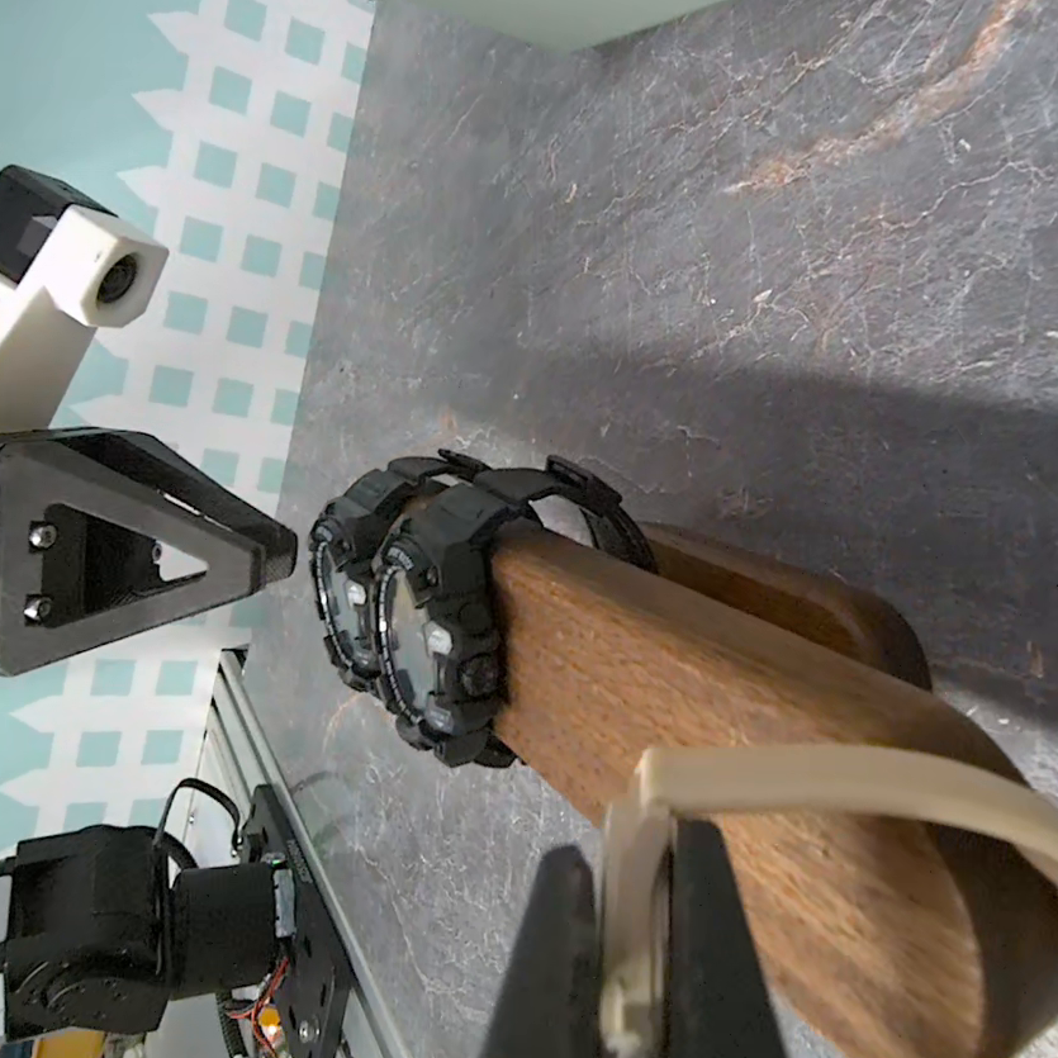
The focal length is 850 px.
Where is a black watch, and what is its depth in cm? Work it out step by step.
Pixel: (357, 520)
Edges: (324, 644), (421, 456)
Size in the image = √((421 - 324)² + (644 - 456)²) = 212 px
Real size ≈ 6.5 cm
Depth = focal length · real size / size in the image = 850 · 6.5 / 212 = 26.1 cm
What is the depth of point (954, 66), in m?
0.231
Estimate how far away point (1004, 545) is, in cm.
19.9
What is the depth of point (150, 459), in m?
0.306
